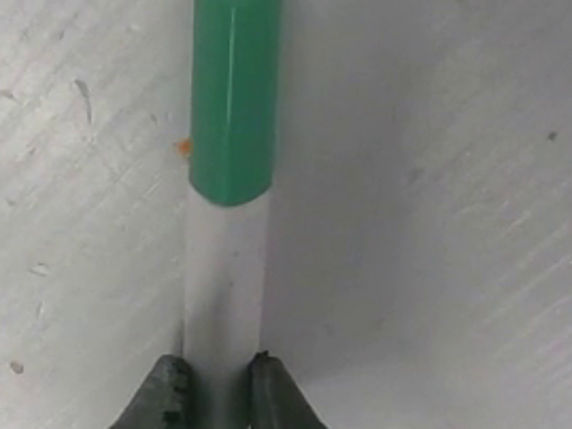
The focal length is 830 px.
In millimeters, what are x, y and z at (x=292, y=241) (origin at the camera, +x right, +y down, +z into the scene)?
(1, 5, 137)

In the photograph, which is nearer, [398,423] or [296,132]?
[296,132]

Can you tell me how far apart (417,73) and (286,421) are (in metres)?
0.05

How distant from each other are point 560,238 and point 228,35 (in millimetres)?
63

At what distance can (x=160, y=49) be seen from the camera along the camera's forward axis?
0.405 ft

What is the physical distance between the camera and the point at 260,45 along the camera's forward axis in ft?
0.39

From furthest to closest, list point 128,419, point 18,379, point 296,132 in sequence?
1. point 18,379
2. point 296,132
3. point 128,419

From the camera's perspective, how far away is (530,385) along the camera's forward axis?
149 millimetres

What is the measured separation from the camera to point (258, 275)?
13.9cm

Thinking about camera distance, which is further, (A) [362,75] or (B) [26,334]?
(B) [26,334]

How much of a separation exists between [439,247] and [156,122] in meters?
0.05

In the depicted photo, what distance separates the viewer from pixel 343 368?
14.8 centimetres

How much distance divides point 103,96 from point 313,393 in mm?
65

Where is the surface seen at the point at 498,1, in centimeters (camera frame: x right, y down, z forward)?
(2.9, -3.0, 12.0)

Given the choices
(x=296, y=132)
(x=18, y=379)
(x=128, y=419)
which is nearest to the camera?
(x=128, y=419)

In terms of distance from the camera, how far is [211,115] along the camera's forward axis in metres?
0.12

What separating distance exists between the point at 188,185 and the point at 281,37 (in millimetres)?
28

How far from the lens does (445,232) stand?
0.14 m

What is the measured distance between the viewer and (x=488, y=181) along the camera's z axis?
13.2 centimetres

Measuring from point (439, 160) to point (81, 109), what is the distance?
2.19 inches

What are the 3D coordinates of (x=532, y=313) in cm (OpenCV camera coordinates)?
(4.2, 1.7, 14.2)

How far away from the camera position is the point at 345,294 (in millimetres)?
141

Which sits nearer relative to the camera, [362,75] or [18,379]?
[362,75]
